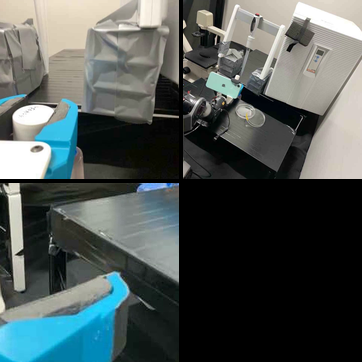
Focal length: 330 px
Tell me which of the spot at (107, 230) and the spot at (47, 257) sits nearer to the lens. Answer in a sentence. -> Of the spot at (107, 230) and the spot at (47, 257), the camera is closer to the spot at (107, 230).
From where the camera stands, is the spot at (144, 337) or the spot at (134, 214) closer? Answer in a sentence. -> Of the spot at (144, 337) and the spot at (134, 214), nearest the camera position is the spot at (134, 214).
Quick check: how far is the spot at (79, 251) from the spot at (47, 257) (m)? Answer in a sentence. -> The actual distance between the spot at (79, 251) and the spot at (47, 257) is close to 0.28 meters.
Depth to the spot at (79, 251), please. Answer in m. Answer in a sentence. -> The distance between the lens and the spot at (79, 251) is 0.24 meters.
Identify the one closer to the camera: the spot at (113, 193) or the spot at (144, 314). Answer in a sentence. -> Of the spot at (113, 193) and the spot at (144, 314), the camera is closer to the spot at (144, 314).
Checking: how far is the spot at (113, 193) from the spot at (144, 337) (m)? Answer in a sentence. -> The direct distance between the spot at (113, 193) and the spot at (144, 337) works out to 0.52 meters.
